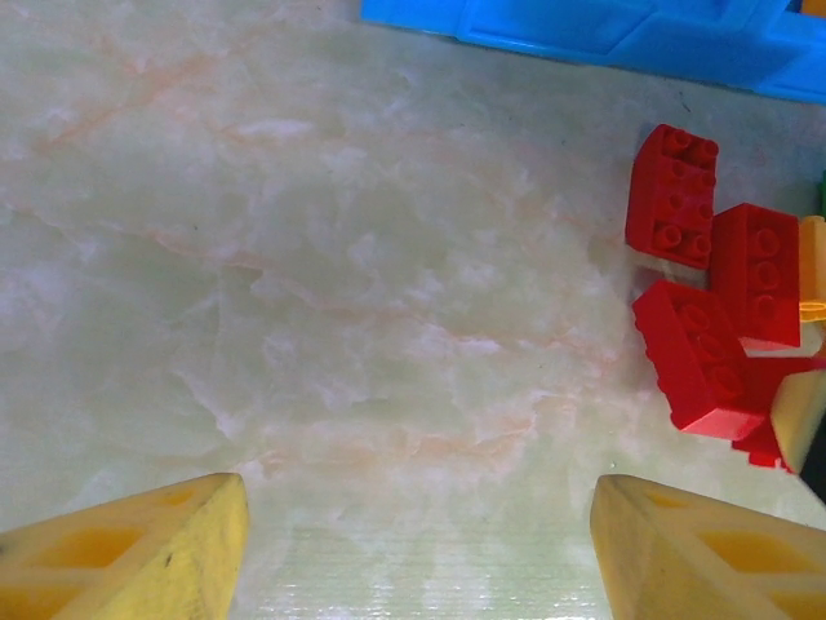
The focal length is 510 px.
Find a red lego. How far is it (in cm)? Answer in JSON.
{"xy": [669, 213], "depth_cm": 22.5}
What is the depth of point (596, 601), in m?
0.209
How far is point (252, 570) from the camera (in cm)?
18.1
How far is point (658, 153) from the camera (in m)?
0.231
